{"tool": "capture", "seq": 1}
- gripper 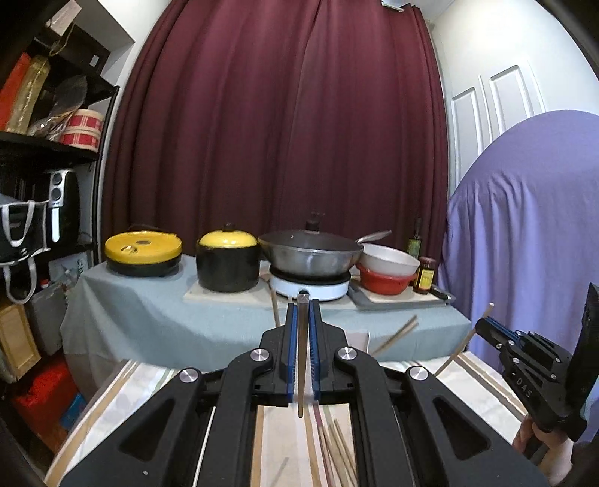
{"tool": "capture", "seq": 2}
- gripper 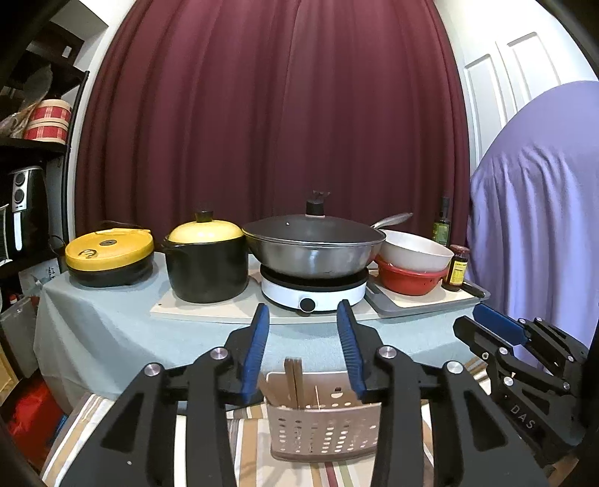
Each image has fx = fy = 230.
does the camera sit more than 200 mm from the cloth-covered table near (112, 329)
yes
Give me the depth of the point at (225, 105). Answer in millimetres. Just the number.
714
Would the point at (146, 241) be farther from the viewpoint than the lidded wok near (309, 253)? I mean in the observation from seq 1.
yes
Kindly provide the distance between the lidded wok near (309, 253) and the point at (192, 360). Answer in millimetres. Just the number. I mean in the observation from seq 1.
435
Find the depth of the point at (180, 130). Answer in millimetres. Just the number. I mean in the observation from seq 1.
862
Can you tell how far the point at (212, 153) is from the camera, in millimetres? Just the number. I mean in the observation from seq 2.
772
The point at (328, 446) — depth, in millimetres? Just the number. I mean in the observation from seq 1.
288
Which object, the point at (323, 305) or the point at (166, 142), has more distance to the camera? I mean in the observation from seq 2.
point at (166, 142)
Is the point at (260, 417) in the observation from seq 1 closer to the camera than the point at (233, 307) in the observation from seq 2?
yes
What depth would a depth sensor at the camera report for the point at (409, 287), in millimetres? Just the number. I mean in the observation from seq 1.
821
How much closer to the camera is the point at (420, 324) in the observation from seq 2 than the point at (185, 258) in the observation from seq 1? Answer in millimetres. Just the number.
415
